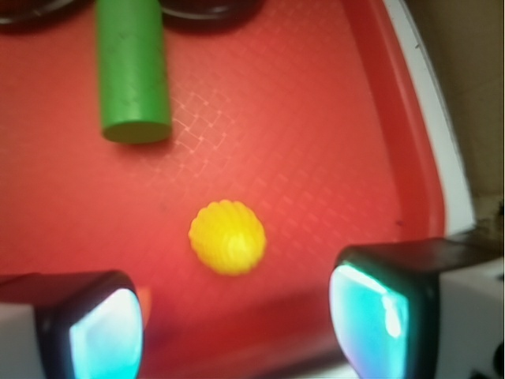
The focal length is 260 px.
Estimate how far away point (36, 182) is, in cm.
11.2
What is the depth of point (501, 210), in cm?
15.1
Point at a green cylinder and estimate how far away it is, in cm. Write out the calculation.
Pixel: (132, 70)
Endpoints: (97, 73), (167, 69)
Size in pixels = √((167 − 97)² + (73 − 69)²) = 70 px
Actual size ≈ 2.8 cm
Depth = focal length × actual size / size in pixels = 260 × 2.8 / 70 = 10.4 cm
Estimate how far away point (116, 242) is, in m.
0.115
